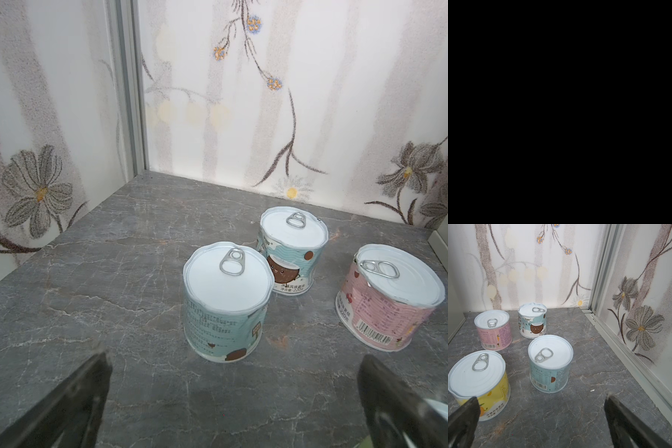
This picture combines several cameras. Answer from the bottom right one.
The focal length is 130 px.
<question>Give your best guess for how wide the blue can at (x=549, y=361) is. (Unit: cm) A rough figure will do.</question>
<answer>6 cm.</answer>
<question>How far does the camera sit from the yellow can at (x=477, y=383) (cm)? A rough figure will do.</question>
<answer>17 cm.</answer>
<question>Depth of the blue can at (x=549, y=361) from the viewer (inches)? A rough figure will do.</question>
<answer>8 in.</answer>
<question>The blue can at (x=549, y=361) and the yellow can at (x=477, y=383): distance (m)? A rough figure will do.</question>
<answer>0.10 m.</answer>
